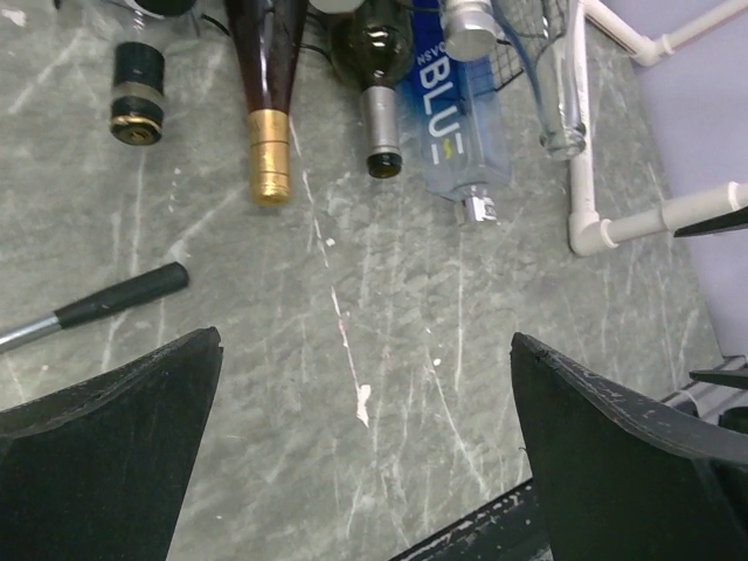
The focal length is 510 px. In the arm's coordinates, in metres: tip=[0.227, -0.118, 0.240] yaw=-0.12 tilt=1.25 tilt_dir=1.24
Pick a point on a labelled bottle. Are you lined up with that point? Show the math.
Labelled bottle: at (132, 23)
Going straight down, the gripper lands at: (188, 394)
Gap right in the image ≈ -0.075 m
Gap up in the image ≈ 0.248 m
Image right, in the arm's axes = (cos(yaw), sin(yaw)) = (cos(-0.12), sin(-0.12)) = (0.993, -0.120)
Image up, in the arm's axes = (-sin(yaw), cos(yaw)) = (0.120, 0.993)
Move = gap right × image right + gap up × image up = -0.075 × (0.993, -0.120) + 0.248 × (0.120, 0.993) = (-0.045, 0.255) m
Goal = tip + move = (0.227, -0.118) + (-0.045, 0.255) = (0.182, 0.137) m
Distance to move = √((-0.045)² + 0.255²) = 0.259 m
Lined up (within 0.02 m)? 0.259 ≥ 0.02, so no
